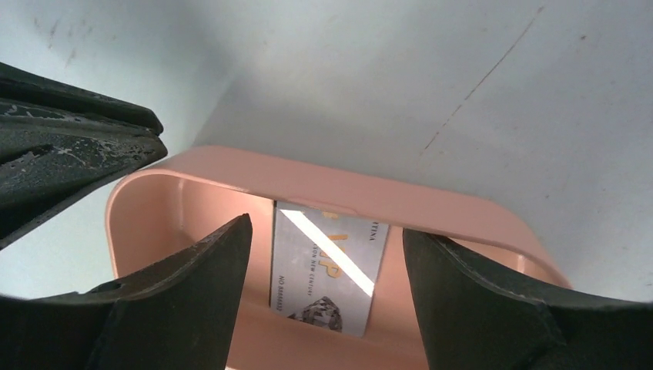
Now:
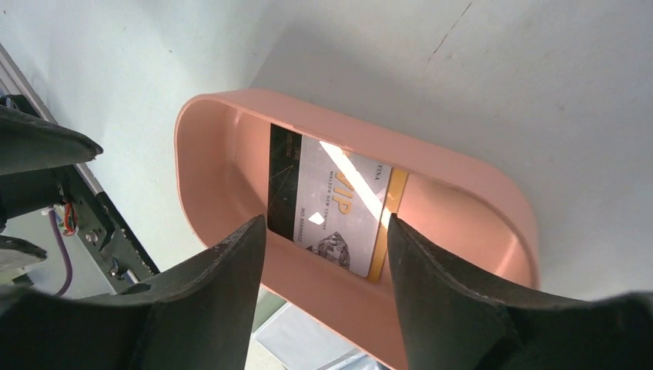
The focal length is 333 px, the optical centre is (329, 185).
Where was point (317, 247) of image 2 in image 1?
[302, 314]
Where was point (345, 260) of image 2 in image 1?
[336, 324]
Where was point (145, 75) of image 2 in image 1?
hidden
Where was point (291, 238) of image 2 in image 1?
[268, 307]
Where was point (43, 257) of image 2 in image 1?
moved
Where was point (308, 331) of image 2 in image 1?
out of view
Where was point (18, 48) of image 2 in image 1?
out of view
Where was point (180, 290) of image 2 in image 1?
on the gripper
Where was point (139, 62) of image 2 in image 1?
hidden
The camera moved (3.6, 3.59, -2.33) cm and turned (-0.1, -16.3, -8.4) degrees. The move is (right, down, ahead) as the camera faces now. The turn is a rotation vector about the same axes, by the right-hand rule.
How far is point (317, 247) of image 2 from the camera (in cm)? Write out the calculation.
Same point in image 1: (302, 314)
Lens distortion: small
With the camera's turn undone = (302, 314) rotated by (0.1, 16.3, 8.4) degrees = (378, 316)
Parallax in y = 316 - 247 = 69 px
Pixels from centre = 316 - 185 = 131 px
Depth = (focal length * move down - pixels from centre * move ahead) / parallax = (333 * 3.59 - 131 * (-2.33)) / 69 = (1195.47 - (-305.23)) / 69 = 1500.7 / 69 = 21.7 cm
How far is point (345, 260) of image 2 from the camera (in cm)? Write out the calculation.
Same point in image 1: (336, 324)
Lens distortion: small
With the camera's turn undone = (336, 324) rotated by (0.1, 16.3, 8.4) degrees = (412, 335)
Parallax in y = 335 - 260 = 75 px
Pixels from centre = 335 - 185 = 150 px
Depth = (focal length * move down - pixels from centre * move ahead) / parallax = (333 * 3.59 - 150 * (-2.33)) / 75 = (1195.47 - (-349.5)) / 75 = 1544.97 / 75 = 20.6 cm
